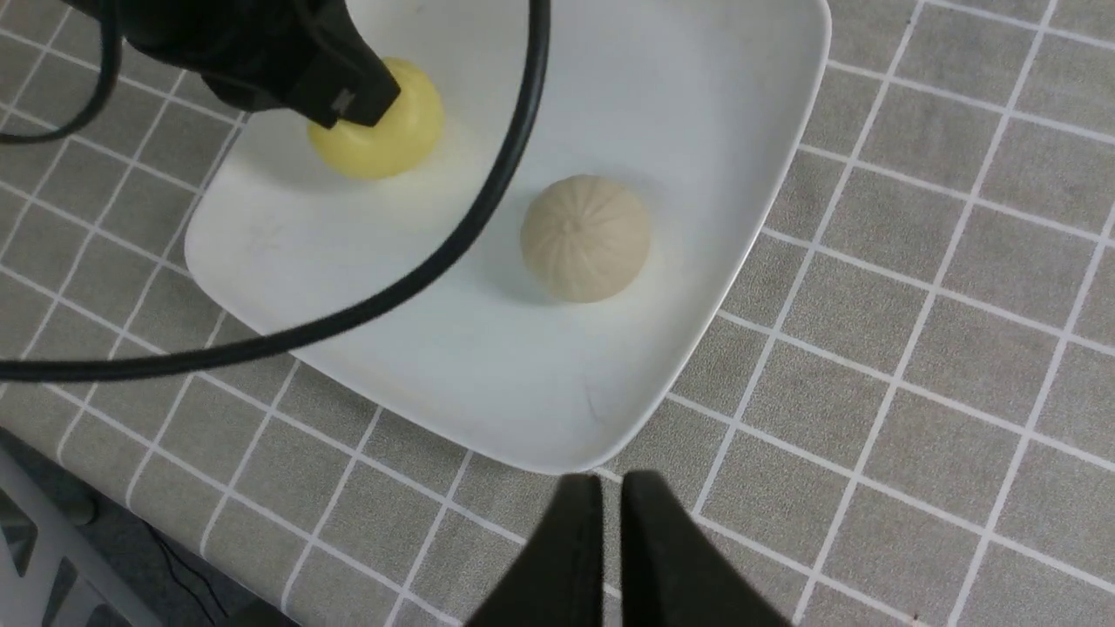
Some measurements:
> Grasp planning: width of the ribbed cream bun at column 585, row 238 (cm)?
5 cm
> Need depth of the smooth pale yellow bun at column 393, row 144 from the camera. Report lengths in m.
0.34 m
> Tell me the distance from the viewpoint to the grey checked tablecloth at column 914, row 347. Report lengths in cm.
31 cm
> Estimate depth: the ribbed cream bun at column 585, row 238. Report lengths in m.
0.30 m
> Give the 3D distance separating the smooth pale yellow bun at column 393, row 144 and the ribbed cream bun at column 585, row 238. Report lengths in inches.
4 in
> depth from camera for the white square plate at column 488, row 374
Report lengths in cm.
34 cm
